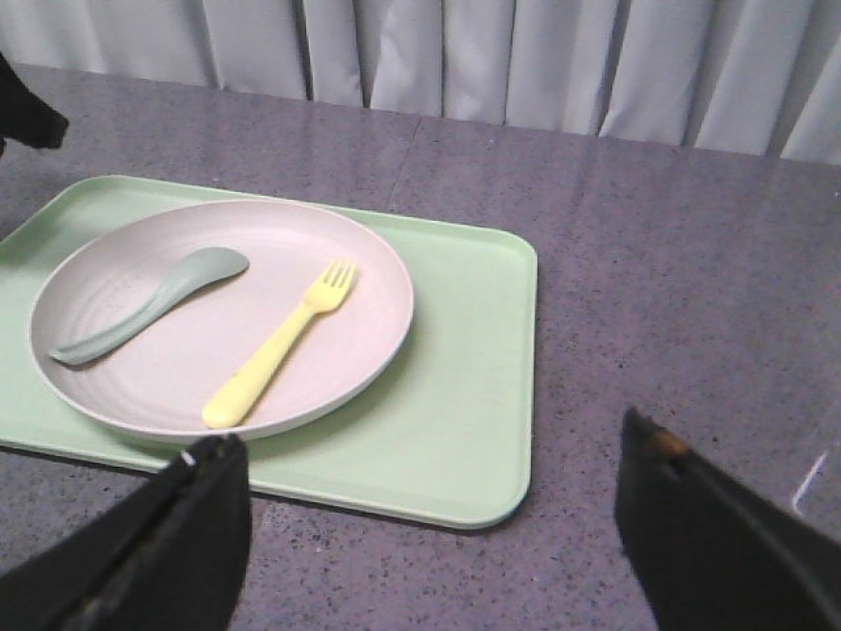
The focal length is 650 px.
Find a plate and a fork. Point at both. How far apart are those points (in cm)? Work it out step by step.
Plate: pixel (150, 388), depth ≈ 37.4 cm
Fork: pixel (229, 406), depth ≈ 35.9 cm
Difference across the image ≈ 5.0 cm
Depth difference = 37.4 − 35.9 = 1.5 cm
Distance = √(difference across the image² + depth difference²) = √(5.0² + 1.5²) = 5.2 cm
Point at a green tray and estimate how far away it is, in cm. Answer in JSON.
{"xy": [430, 447], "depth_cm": 35.6}
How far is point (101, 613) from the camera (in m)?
0.069
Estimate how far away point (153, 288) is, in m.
0.441
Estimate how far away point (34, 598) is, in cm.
6.7
